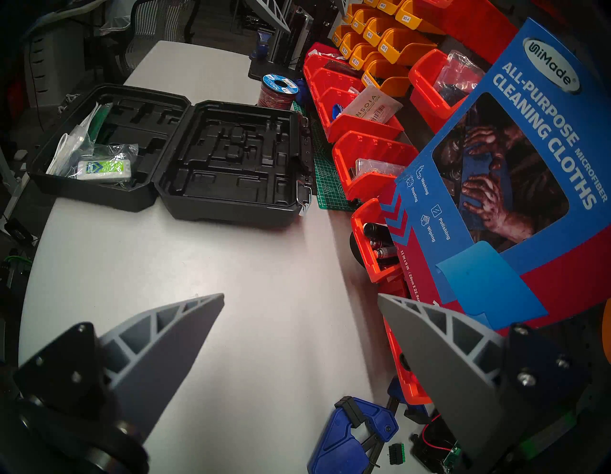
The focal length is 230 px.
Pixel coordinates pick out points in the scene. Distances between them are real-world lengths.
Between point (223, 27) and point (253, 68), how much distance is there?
3408mm

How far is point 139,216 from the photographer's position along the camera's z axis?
13.15 inches

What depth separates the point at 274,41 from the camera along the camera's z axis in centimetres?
70.5

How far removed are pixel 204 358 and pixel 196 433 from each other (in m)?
0.086

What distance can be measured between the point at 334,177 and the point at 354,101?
0.574 feet

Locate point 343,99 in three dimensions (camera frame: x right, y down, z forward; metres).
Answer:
(0.088, -0.285, 0.468)

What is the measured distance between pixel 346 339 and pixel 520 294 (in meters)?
0.259

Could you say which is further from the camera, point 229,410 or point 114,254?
point 114,254

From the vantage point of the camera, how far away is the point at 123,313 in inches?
10.25

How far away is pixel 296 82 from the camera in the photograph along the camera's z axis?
696 mm

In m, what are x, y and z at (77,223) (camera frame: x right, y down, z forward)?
(-0.332, -0.017, 0.290)

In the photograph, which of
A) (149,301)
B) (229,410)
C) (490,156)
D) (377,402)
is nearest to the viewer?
(490,156)

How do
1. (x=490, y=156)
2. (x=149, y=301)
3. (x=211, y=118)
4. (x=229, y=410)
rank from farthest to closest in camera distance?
(x=211, y=118)
(x=149, y=301)
(x=229, y=410)
(x=490, y=156)

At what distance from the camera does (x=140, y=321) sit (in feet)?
0.230

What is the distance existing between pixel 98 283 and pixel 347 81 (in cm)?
63.0

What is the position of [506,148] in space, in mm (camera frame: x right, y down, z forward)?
(145, -61, 139)

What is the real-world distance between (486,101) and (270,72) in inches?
29.51

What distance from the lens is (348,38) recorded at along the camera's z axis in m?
0.583

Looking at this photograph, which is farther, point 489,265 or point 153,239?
point 153,239

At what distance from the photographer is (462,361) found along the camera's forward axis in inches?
2.14

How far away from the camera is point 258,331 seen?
309 mm

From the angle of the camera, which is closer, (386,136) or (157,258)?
(157,258)

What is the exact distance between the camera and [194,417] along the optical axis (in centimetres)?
23.0
